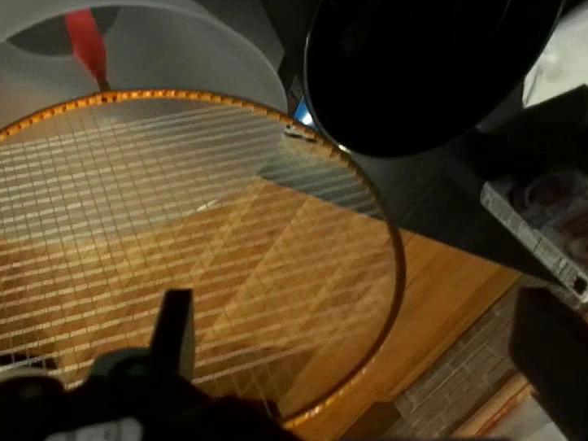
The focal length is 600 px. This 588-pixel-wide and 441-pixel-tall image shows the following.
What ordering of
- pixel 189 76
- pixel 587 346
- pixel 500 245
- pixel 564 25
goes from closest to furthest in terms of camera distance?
pixel 587 346 < pixel 189 76 < pixel 564 25 < pixel 500 245

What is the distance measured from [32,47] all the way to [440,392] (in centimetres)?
310.9

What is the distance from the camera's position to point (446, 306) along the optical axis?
9.999 ft

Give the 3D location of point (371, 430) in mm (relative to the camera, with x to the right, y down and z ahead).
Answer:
(437, 1203, 3440)

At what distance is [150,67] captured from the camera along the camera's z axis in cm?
62.0

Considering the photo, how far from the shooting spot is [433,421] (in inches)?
130.47

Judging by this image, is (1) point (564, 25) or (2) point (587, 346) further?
(1) point (564, 25)

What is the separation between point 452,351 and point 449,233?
2.272 m

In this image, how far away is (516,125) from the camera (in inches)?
44.35

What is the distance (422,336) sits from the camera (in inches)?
123.40

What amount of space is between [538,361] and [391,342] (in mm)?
2983

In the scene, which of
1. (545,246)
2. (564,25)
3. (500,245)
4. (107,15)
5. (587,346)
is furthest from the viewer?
(500,245)

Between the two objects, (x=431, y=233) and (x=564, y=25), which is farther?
(x=431, y=233)

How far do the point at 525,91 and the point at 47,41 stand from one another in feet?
2.463

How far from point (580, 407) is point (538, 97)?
100.0cm

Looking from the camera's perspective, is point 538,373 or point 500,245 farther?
point 500,245

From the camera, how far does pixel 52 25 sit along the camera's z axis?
65.4 cm

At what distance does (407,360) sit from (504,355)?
49.2cm

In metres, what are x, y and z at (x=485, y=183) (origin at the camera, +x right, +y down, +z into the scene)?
(0.369, -0.071, 1.199)

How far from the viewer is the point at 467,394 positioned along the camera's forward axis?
10.645 feet

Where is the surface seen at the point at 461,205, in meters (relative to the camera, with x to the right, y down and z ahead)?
(0.329, -0.029, 1.215)

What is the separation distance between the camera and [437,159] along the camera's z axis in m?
1.102

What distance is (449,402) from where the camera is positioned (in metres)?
3.286
